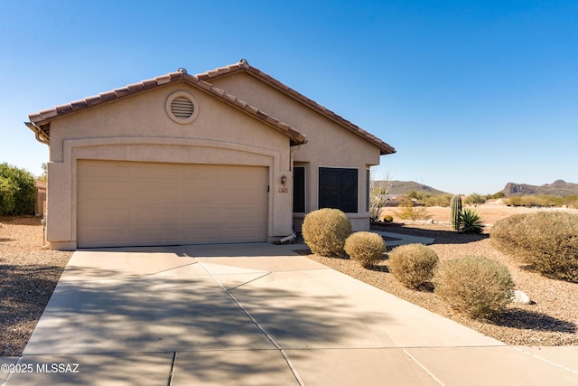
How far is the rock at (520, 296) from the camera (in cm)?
685.5
